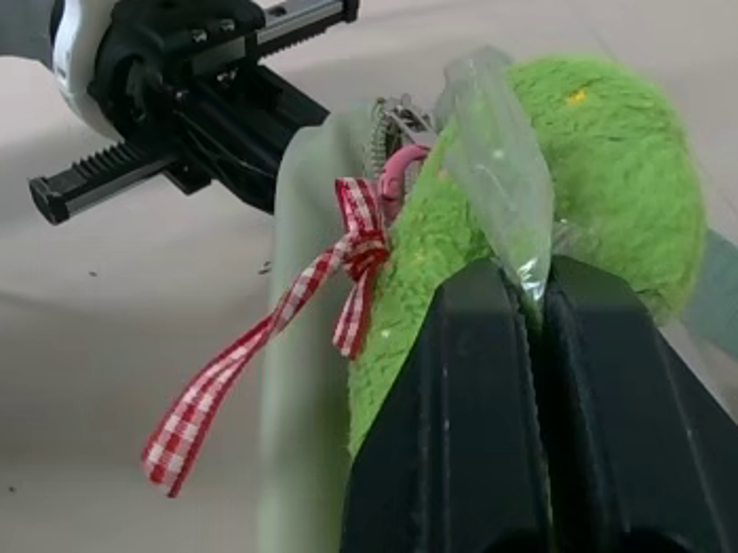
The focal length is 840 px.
point (505, 11) distance from lens (m): 0.439
greater camera distance (the green plush keychain located at (589, 184), point (452, 298)): green plush keychain located at (589, 184)
range to point (688, 193) (m): 0.109
farther from camera (point (306, 260) vs point (481, 372)): point (306, 260)
